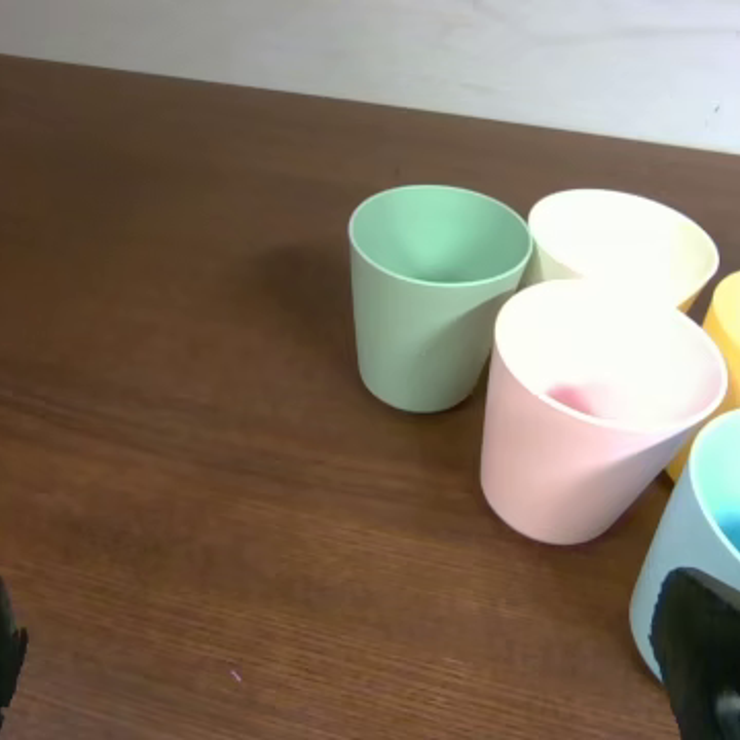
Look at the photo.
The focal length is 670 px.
Side to side, the width of the soft pink plastic cup at <609, 383> is about 0.098 m.
